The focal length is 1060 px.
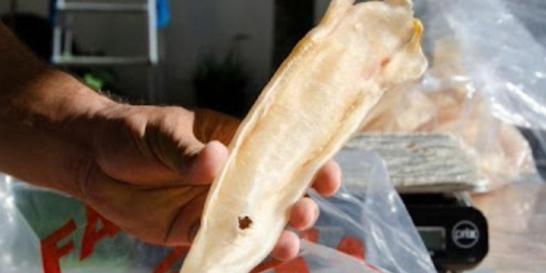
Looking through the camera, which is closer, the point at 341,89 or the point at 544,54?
the point at 341,89

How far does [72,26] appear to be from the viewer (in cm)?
774

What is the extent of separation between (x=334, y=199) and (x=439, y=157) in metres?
0.39

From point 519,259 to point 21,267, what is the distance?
2.40 feet

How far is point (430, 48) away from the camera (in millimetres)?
2230

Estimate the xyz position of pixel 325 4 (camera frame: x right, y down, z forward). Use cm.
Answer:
(37, -91, 735)

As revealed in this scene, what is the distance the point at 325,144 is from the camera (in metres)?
0.86

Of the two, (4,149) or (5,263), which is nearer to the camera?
(4,149)

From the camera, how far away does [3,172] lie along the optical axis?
3.60 ft

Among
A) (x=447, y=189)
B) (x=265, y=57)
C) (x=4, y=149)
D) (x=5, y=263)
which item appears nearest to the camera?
(x=4, y=149)

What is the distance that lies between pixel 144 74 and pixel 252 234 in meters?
7.02

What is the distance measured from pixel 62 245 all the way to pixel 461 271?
57 centimetres

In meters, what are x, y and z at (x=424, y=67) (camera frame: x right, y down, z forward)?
(0.13, -0.06, 0.89)

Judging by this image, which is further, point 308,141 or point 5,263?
point 5,263

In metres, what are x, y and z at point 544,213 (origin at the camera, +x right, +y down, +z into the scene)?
(0.47, 0.13, 1.84)

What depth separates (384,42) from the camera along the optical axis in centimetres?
90

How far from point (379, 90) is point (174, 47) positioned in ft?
22.7

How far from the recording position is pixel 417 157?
172cm

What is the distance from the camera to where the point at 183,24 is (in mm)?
7676

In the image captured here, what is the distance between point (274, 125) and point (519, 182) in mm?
1271

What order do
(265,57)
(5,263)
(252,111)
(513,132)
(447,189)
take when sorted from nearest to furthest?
(252,111), (5,263), (447,189), (513,132), (265,57)

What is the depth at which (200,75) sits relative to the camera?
750cm

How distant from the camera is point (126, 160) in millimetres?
893
